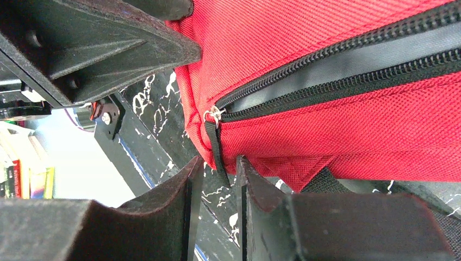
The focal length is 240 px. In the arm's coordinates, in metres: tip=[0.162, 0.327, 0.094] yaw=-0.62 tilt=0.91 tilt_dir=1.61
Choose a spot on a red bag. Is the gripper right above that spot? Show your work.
Red bag: at (324, 79)
Where the gripper would land: (222, 159)
Offset right in the image ≈ 0.059 m
Offset up in the image ≈ 0.050 m
Image right, in the arm's axes = (cos(yaw), sin(yaw)) = (cos(-0.62), sin(-0.62)) = (0.814, -0.581)
Image up, in the arm's axes = (-sin(yaw), cos(yaw)) = (0.581, 0.814)
Move = offset right × image right + offset up × image up = 0.059 × (0.814, -0.581) + 0.050 × (0.581, 0.814) = (0.077, 0.006) m
Goal = tip + move = (0.162, 0.327) + (0.077, 0.006) = (0.239, 0.333) m
Distance to move = √(0.077² + 0.006²) = 0.077 m
Lined up (within 0.02 m)? 0.077 ≥ 0.02, so no
